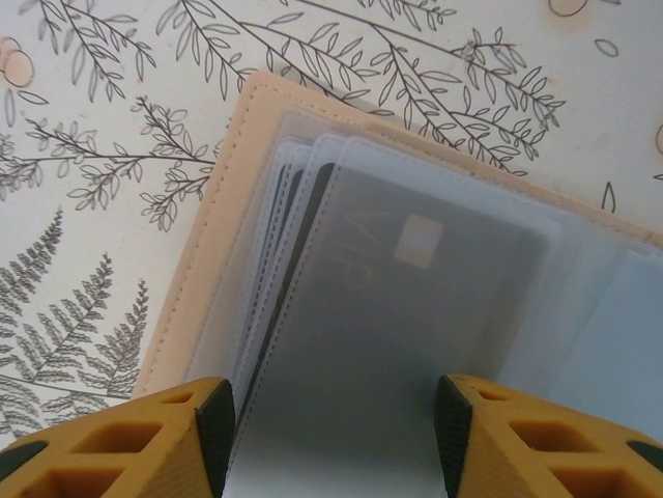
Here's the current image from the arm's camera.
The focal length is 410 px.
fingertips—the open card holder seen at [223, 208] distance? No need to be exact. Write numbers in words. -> two inches
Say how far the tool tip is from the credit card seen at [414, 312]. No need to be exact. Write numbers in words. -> one inch
